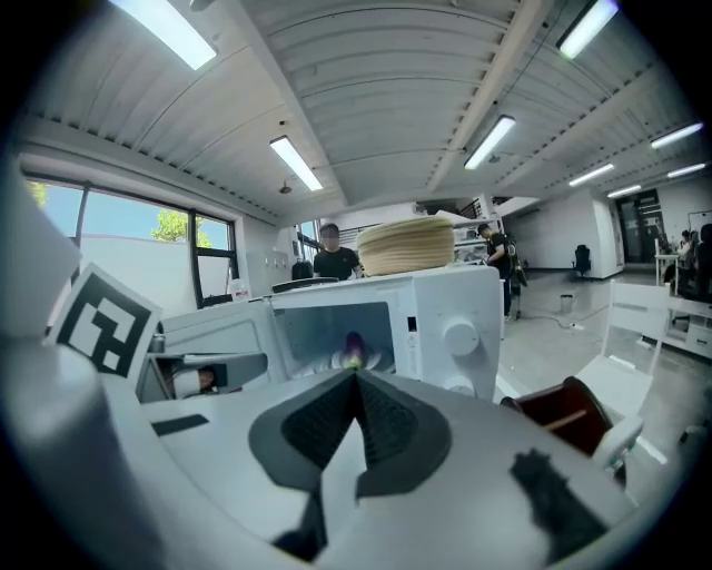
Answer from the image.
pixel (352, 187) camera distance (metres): 3.03
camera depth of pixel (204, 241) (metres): 2.21
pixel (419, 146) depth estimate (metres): 2.00
